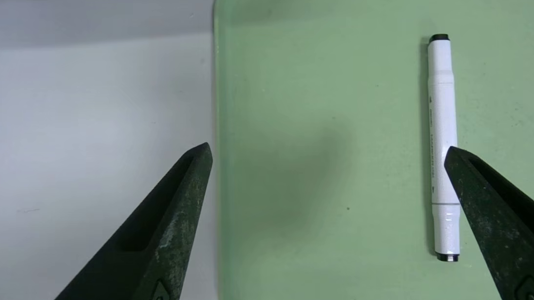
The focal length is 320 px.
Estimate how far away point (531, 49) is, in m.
0.23
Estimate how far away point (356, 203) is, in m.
0.22
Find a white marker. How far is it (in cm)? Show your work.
Pixel: (446, 207)
Edges: (438, 34), (448, 261)
Span in the image = √((448 - 438)² + (261 - 34)²) = 227 px
True span ≈ 15.7 cm
Distance = focal length × true span / span in the image = 320 × 15.7 / 227 = 22.1 cm
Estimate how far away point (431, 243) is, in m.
0.22
